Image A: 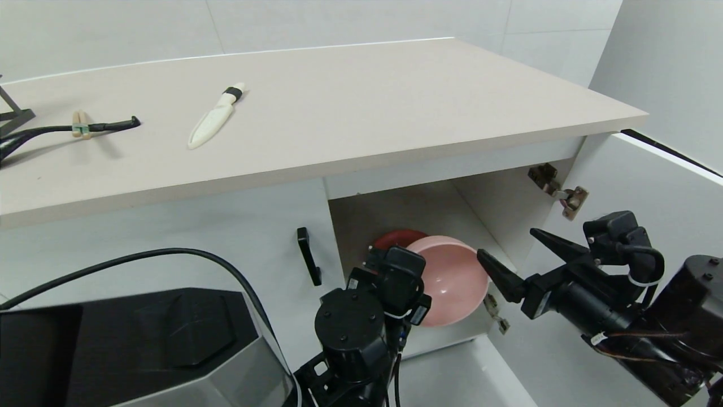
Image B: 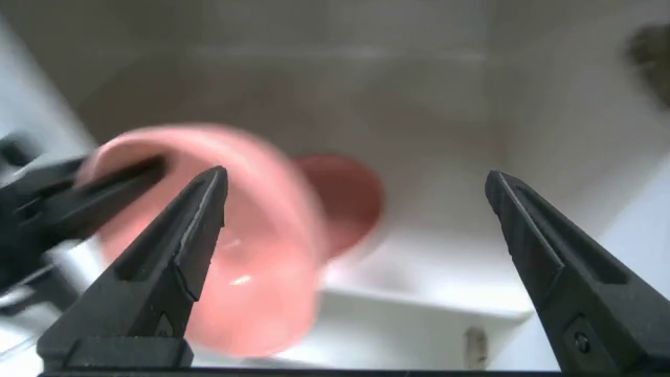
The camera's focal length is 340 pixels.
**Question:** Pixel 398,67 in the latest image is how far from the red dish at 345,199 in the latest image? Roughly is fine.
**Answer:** approximately 35 cm

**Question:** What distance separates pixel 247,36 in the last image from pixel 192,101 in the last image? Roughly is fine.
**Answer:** approximately 16 cm

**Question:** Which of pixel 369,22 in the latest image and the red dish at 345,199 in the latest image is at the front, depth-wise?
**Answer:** the red dish at 345,199 in the latest image

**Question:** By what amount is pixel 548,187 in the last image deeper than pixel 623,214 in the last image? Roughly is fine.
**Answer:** approximately 11 cm

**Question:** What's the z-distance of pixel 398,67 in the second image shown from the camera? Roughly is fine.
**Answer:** approximately 64 cm

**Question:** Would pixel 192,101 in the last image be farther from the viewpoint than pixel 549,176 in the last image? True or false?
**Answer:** true

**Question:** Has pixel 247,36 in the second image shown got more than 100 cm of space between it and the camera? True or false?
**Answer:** false

